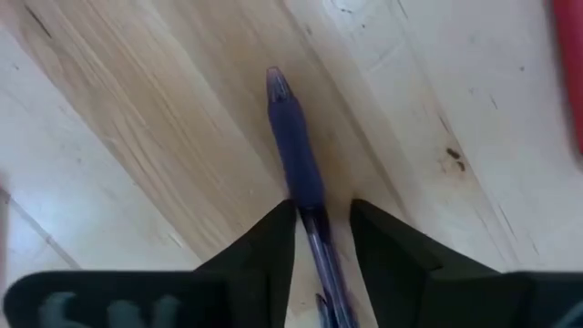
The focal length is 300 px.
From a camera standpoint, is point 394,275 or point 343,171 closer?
point 394,275

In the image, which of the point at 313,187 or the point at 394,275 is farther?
the point at 313,187

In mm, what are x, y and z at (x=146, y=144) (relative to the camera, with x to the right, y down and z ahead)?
(-52, -7, 102)

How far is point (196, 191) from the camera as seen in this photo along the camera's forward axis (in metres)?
0.108

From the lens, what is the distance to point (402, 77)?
0.313 feet

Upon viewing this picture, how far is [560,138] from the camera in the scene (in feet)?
0.333

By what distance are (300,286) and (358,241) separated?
4.2cm

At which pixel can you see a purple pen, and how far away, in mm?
[296,159], 99 mm

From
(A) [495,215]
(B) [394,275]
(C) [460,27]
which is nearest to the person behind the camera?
(B) [394,275]

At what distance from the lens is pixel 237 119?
100 millimetres

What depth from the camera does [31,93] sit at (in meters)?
0.096

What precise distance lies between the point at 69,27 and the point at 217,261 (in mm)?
87

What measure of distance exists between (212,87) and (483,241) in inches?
4.57

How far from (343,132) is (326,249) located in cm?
4.4

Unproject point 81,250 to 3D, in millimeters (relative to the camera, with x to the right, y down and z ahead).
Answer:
(-85, 34, 116)

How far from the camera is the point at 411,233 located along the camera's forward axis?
7.5cm

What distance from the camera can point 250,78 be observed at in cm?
9.6

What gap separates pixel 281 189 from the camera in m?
0.108
